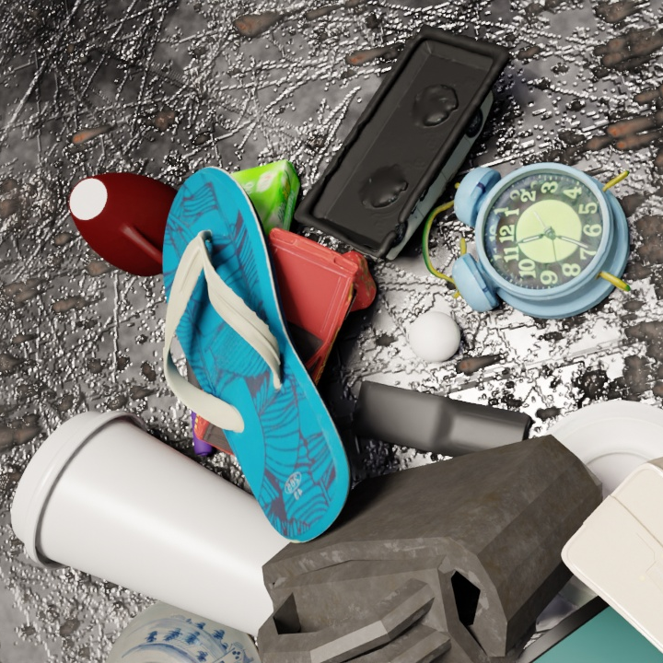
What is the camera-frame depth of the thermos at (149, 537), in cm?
64.9
